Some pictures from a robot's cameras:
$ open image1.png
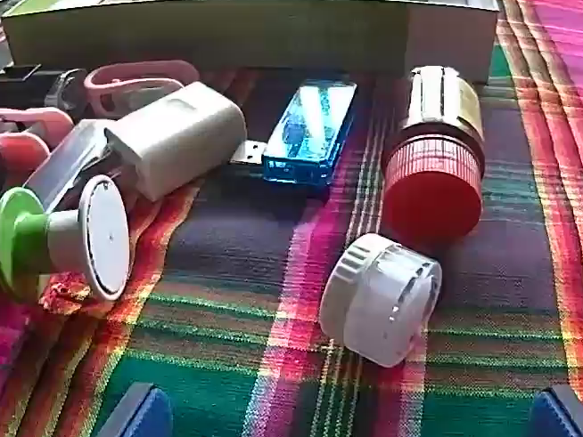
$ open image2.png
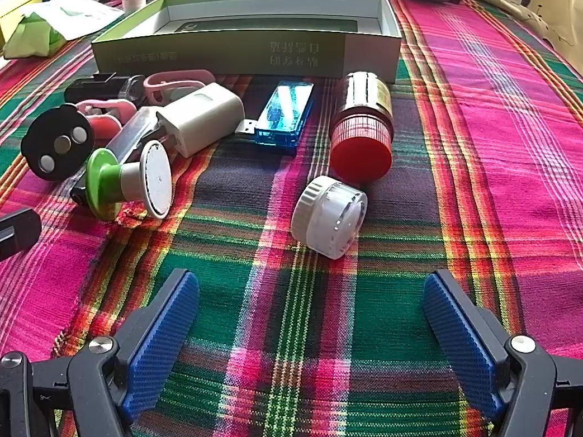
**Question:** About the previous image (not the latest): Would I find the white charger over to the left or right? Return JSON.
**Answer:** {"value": "left"}

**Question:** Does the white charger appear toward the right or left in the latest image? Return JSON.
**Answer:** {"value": "left"}

